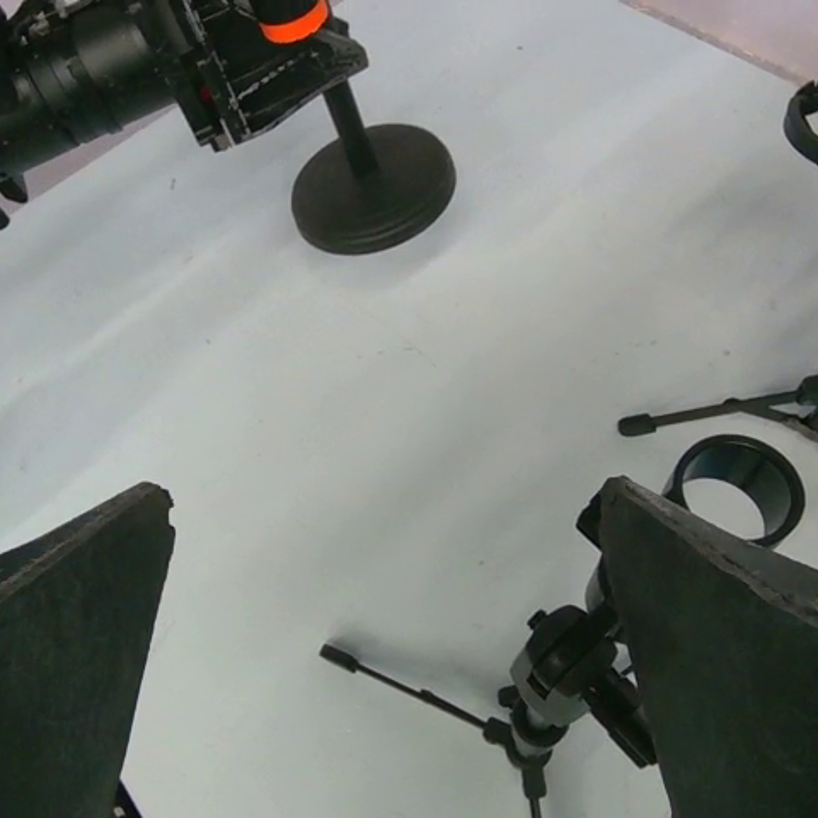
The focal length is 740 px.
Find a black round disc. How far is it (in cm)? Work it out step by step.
Location: (362, 213)
Opposite edges: (295, 220), (451, 160)
Size in the image = sqrt((451 - 295)^2 + (220 - 160)^2) = 167 px
Actual size ≈ 11.1 cm
Distance = focal length * actual size / size in the image = 740 * 11.1 / 167 = 49.2 cm
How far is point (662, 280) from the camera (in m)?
0.52
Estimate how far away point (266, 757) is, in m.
0.41
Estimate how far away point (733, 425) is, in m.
0.46
